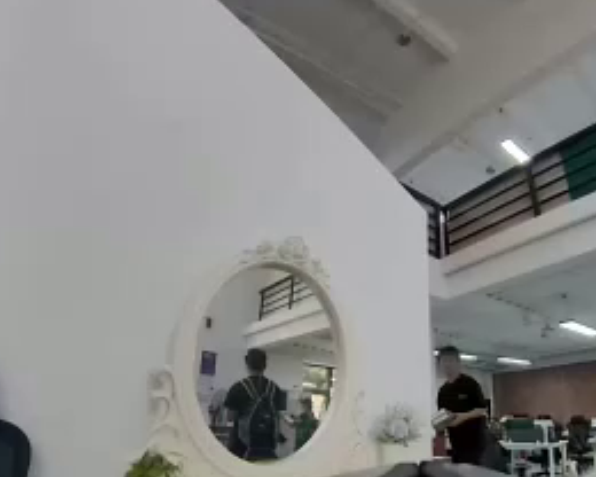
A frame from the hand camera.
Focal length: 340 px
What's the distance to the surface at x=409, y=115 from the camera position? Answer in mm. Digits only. 5286
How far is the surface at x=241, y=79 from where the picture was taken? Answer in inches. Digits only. 55.4
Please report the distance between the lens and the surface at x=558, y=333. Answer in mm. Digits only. 4459
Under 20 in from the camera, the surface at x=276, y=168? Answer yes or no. No.
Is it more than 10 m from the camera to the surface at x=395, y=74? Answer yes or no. No.
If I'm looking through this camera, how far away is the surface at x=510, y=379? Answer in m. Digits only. 5.406
